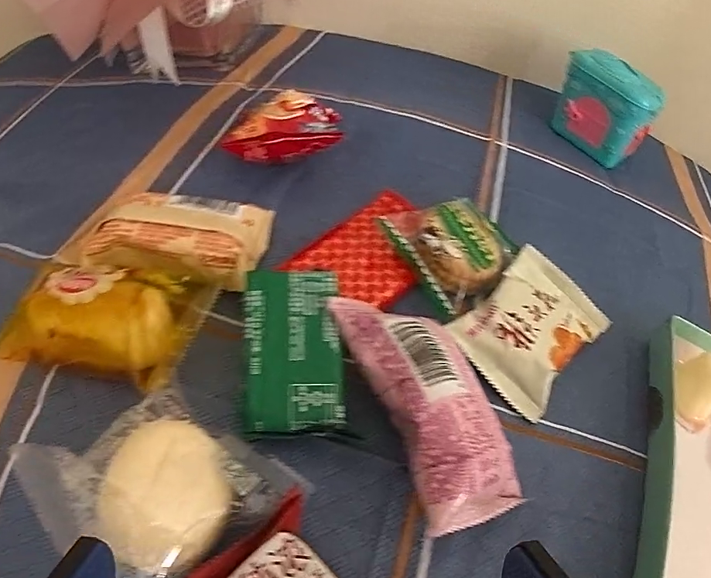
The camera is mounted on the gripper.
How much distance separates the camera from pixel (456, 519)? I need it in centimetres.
About 16.0 cm
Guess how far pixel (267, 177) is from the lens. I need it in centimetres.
About 31.3 cm
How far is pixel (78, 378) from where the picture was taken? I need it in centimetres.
About 21.1 cm
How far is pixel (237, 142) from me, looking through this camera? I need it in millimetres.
About 281 mm
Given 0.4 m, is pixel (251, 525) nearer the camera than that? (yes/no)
Yes
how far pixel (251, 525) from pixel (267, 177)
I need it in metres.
About 0.227 m
